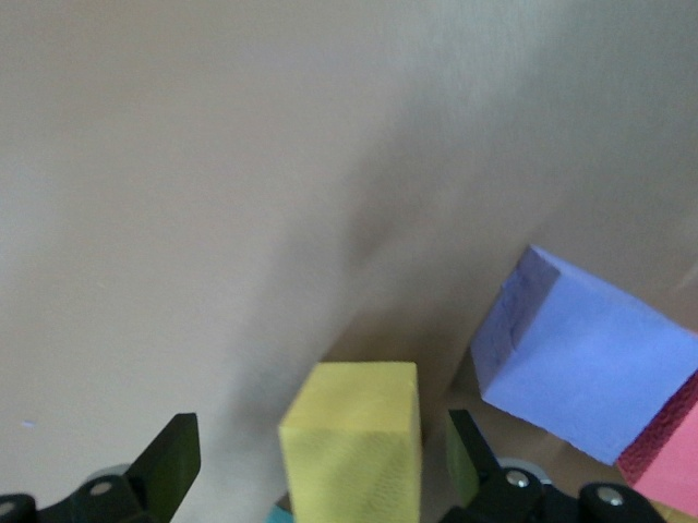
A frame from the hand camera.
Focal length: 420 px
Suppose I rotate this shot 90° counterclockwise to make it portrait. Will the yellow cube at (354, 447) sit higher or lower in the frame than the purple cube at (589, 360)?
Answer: lower
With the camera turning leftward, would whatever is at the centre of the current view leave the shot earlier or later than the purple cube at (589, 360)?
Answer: later
